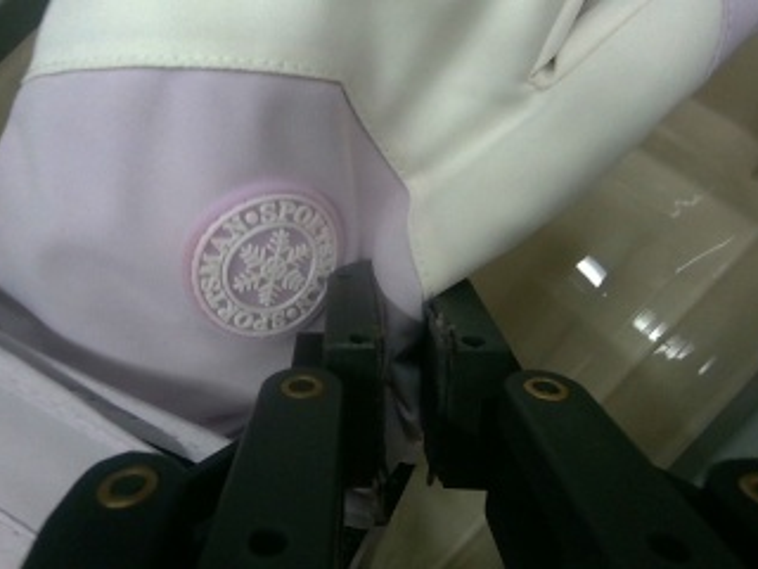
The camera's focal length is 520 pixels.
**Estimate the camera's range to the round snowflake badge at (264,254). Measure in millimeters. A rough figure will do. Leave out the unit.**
80

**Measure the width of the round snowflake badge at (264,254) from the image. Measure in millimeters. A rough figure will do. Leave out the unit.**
23

